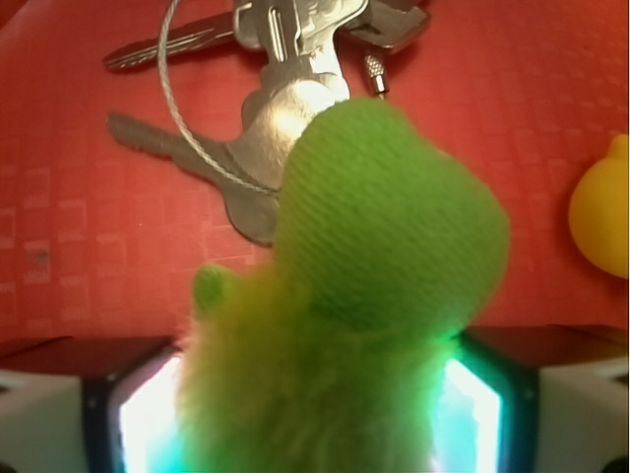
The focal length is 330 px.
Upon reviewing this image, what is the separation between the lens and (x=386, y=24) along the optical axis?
7.7 cm

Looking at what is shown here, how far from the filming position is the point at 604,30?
0.091m

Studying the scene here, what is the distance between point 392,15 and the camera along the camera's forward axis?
0.252 ft
